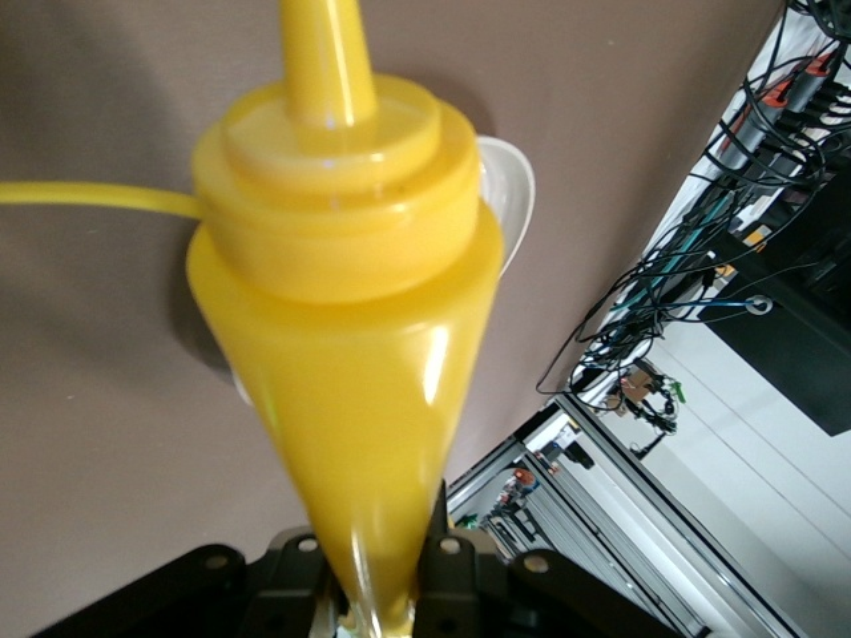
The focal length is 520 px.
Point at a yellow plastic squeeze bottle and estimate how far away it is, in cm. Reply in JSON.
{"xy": [347, 246], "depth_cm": 6.1}
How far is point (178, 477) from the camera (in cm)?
33.6
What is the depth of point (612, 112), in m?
0.37
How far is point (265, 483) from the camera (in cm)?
44.0
